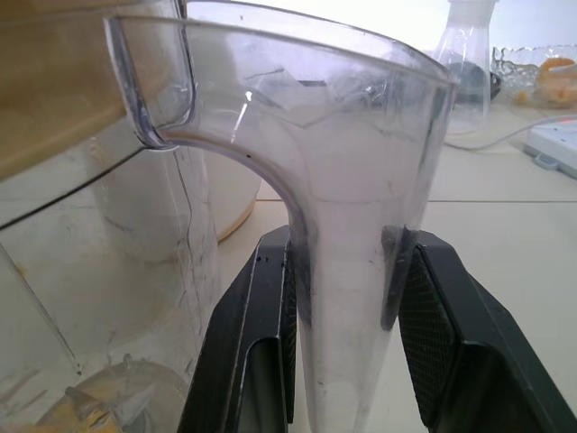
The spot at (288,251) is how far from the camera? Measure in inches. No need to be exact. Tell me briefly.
Measured from the camera, the spot at (288,251) is 3 inches away.

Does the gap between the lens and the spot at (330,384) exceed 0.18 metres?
no

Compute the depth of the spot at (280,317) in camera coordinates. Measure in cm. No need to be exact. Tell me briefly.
The spot at (280,317) appears at a camera distance of 6 centimetres.

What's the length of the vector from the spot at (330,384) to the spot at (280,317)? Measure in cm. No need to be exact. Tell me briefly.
distance from the spot at (330,384) to the spot at (280,317) is roughly 4 centimetres

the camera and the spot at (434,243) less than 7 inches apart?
yes

